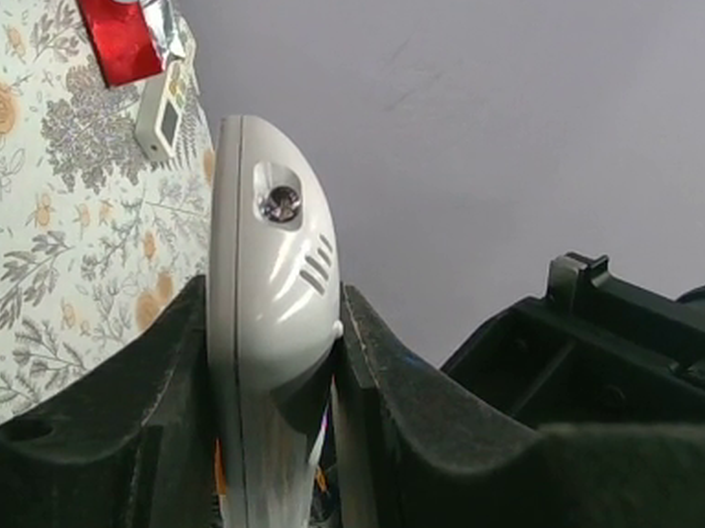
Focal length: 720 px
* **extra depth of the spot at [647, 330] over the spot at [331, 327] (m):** 0.095
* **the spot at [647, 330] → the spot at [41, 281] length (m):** 0.320
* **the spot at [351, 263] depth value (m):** 0.805
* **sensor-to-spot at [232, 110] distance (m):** 0.746
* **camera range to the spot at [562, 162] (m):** 0.737
